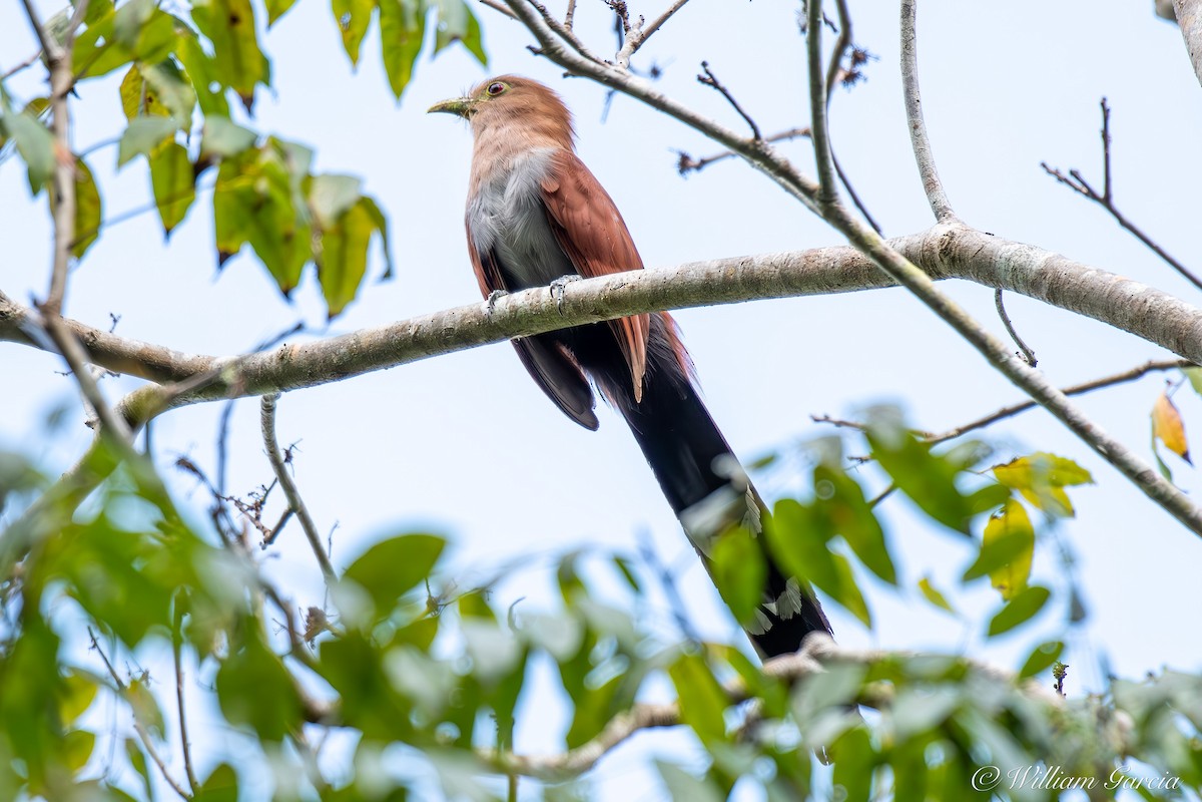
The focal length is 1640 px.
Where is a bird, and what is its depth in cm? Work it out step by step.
Position in the image: (621, 354)
Endpoints: (473, 89), (794, 647)
Apparent size = sqrt((794 - 473)**2 + (647 - 89)**2) = 644 px
Real size ~ 37.0 cm
Depth = focal length * real size / apparent size = 1640 * 37.0 / 644 = 94.2 cm
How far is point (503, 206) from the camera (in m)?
0.954
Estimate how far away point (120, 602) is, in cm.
45.7
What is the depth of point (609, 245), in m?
0.933
